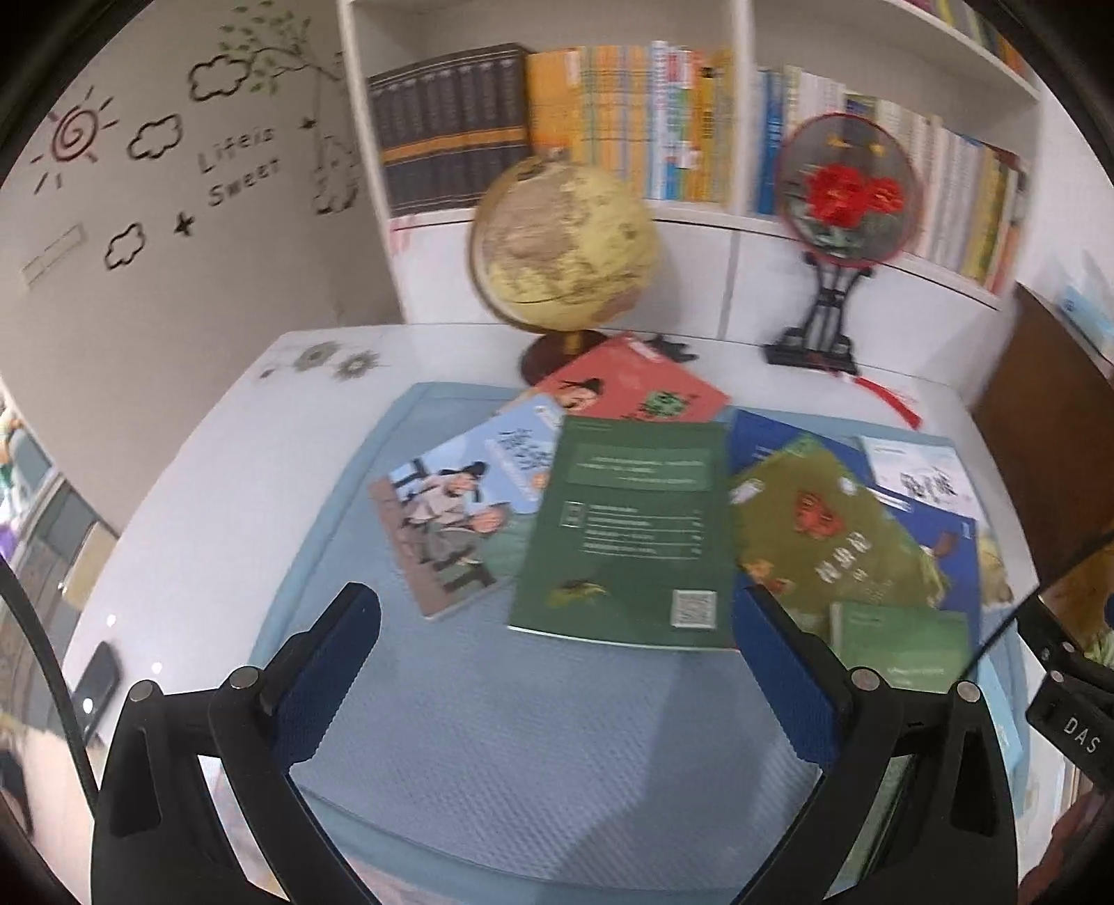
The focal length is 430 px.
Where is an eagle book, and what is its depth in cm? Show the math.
Location: (628, 557)
Endpoints: (534, 528), (729, 537)
Size in pixels = sqrt((729 - 534)**2 + (537 - 528)**2) = 195 px
Real size ~ 16.0 cm
Depth = focal length * real size / size in pixels = 430 * 16.0 / 195 = 35.3 cm
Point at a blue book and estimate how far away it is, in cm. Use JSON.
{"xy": [771, 155], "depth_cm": 37.6}
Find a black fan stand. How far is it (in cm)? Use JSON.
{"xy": [818, 344], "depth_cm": 50.4}
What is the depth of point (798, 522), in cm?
32.4
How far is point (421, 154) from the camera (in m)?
0.450
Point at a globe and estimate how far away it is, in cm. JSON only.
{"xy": [562, 243], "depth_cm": 34.2}
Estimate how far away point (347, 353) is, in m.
0.619
